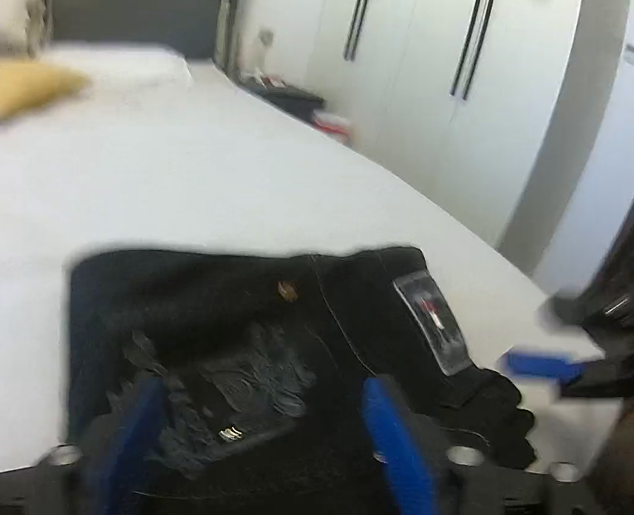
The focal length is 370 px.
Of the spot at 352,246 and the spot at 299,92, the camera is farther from the spot at 299,92.
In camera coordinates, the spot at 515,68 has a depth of 124 cm.
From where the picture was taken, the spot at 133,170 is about 50 cm away.
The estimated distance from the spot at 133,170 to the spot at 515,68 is 148 cm.
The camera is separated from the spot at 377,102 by 191 cm.
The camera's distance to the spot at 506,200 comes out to 137 cm.
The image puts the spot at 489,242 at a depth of 147 cm.
